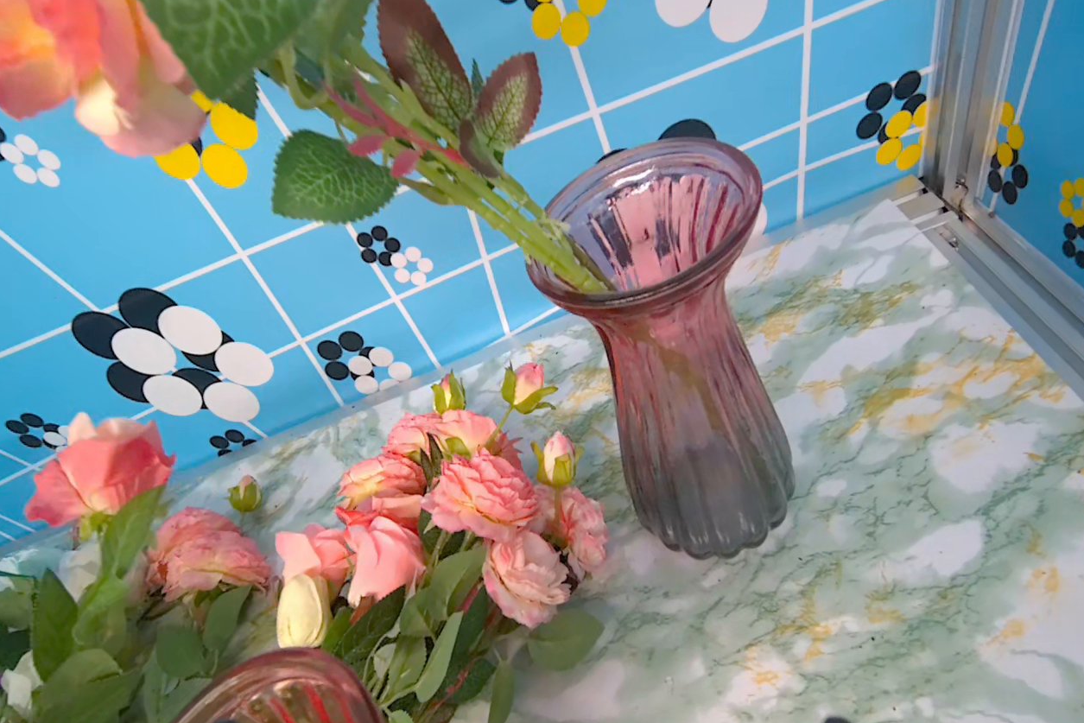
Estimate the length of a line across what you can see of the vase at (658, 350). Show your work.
Real span ≈ 21.1 cm
Opposite edges: (636, 147), (681, 550)
Span in the image = √((681 - 636)² + (550 - 147)²) = 406 px
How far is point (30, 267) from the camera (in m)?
0.506
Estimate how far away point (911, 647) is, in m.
0.303
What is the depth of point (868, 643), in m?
0.311
